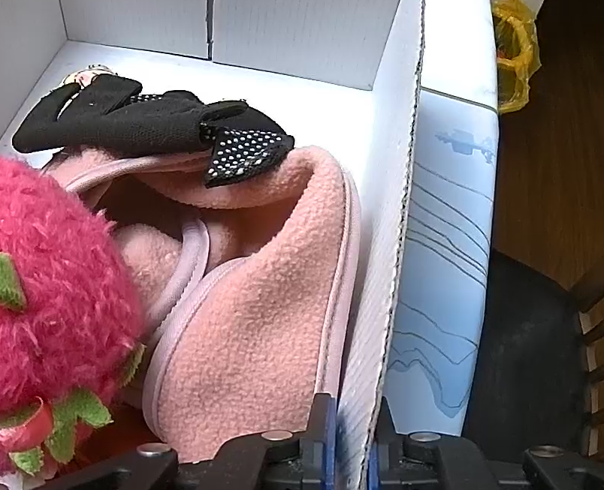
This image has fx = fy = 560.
<question>distance camera pixel (x=96, y=162)
Report lengths in m. Round it. Tell me briefly.</question>
<answer>0.19 metres, roughly.</answer>
<question>Would pixel (x=188, y=353) be more than 0.07 metres from the camera in this shot? (Y/N)</question>
<answer>Y</answer>
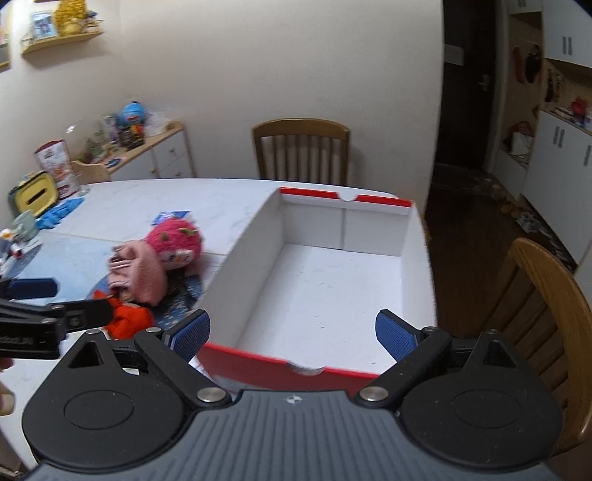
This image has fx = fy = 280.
<question>distance camera pixel (x=170, y=225)
Report lengths in m. Round it. Tell me briefly.</question>
<answer>0.39 metres, roughly.</answer>
<question>Would pixel (x=375, y=343) be more than 0.6 metres from the camera in this shot? (Y/N)</question>
<answer>N</answer>
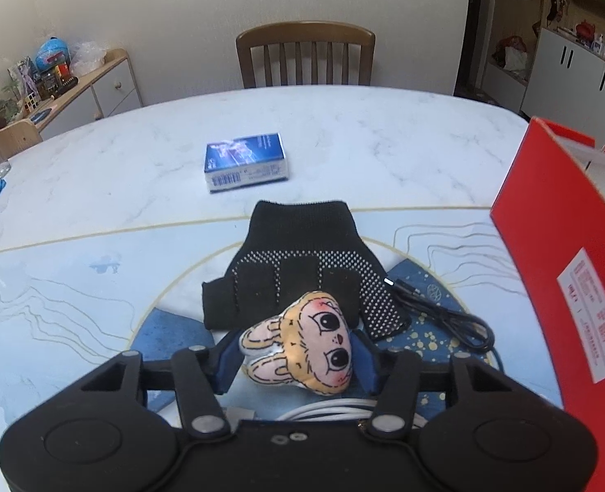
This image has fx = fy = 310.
<question>distance camera pixel (x=147, y=140)
Report lengths in m. Round it. Tell me briefly.</question>
<answer>0.37 metres, roughly.</answer>
<question>Would pixel (x=497, y=338) be more than 0.12 metres from the camera in this shot? (Y/N)</question>
<answer>Y</answer>
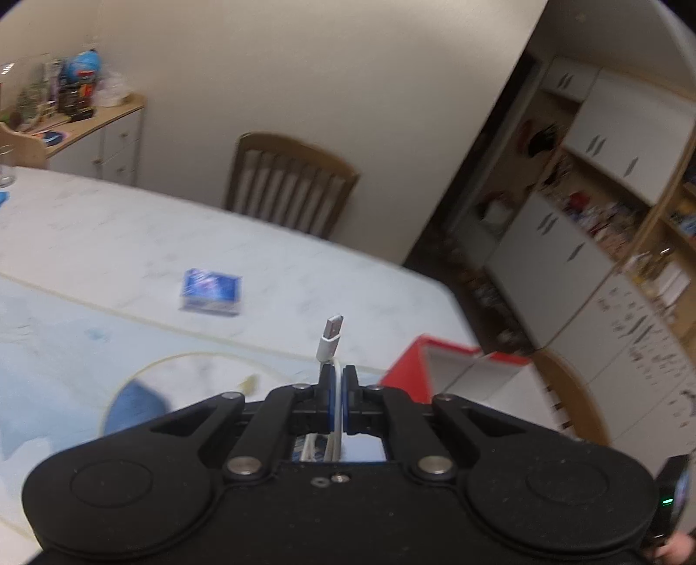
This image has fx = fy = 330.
<question>distance camera pixel (x=545, y=199)
Report lengths in m. Round it. Tell me briefly.</question>
<answer>2.07 metres, roughly.</answer>
<question>Would pixel (x=269, y=258) be more than 0.3 metres from the camera in this shot? (Y/N)</question>
<answer>Y</answer>
